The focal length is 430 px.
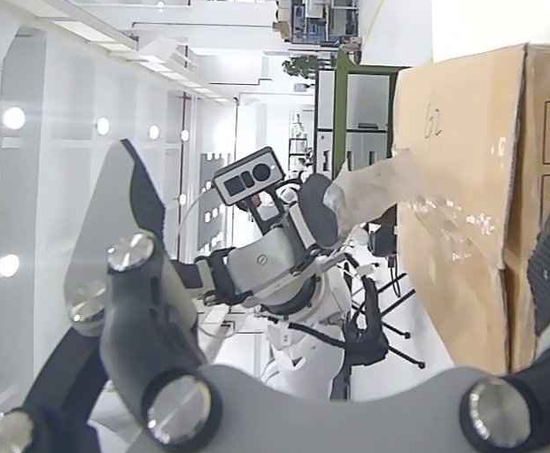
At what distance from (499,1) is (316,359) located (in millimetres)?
518

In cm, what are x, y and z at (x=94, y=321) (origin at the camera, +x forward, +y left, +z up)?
(9.1, 3.3, -1.7)

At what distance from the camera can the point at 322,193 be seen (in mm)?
335

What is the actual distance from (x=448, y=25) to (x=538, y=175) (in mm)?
679

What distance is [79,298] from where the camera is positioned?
0.306 feet

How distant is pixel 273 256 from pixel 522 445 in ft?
1.045

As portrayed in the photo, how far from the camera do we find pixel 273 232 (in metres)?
0.377

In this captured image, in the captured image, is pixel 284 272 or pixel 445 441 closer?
pixel 445 441

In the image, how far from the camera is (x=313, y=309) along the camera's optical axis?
0.438 metres

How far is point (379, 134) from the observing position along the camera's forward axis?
2.077 m

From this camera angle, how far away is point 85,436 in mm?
85

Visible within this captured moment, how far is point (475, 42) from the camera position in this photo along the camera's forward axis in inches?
23.76

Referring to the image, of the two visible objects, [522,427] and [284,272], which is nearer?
[522,427]

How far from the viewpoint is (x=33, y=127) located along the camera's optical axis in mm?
5135

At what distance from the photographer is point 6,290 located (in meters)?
5.378

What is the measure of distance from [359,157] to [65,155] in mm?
4636

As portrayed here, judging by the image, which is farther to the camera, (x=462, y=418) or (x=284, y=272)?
(x=284, y=272)

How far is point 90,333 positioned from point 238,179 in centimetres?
33.9

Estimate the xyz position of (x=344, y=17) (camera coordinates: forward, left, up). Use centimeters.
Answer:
(553.8, -91.8, 292.7)

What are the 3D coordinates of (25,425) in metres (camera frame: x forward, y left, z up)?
(0.078, 0.038, -0.030)

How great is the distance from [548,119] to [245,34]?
21.057ft
